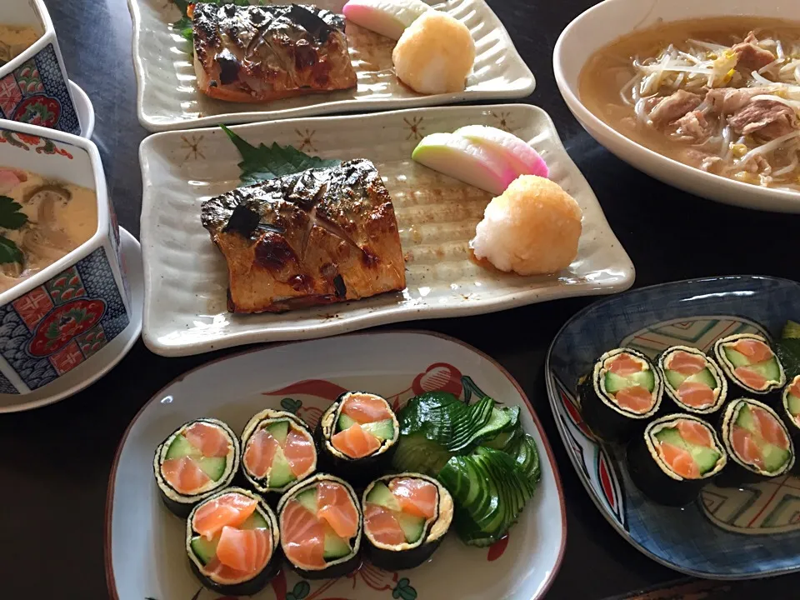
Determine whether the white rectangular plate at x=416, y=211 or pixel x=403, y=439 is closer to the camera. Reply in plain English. Pixel x=403, y=439, I think.
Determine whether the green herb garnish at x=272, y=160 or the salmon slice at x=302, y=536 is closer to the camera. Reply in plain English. The salmon slice, I think.
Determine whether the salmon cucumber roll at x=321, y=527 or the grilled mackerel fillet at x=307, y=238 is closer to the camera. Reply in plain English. The salmon cucumber roll, I think.
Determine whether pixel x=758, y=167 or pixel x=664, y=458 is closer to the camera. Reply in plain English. Pixel x=664, y=458, I think.
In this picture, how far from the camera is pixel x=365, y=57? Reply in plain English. That's 503 millimetres.
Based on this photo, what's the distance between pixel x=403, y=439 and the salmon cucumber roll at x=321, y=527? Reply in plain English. roughly 49 millimetres
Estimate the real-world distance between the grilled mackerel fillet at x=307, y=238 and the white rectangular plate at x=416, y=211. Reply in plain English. Roughly 68 millimetres.
